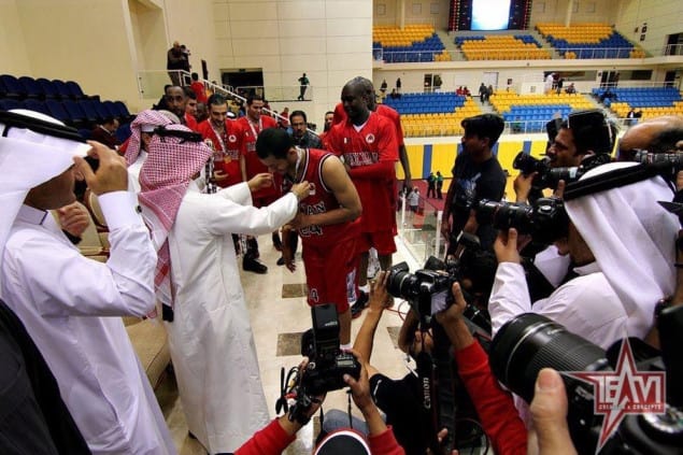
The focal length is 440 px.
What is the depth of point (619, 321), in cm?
139.1
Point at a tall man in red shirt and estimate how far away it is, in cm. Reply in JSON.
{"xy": [369, 174], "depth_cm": 353.0}
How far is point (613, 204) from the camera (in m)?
1.337
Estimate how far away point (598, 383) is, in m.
0.976
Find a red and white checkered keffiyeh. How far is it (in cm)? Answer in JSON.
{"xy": [168, 196], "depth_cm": 201.8}
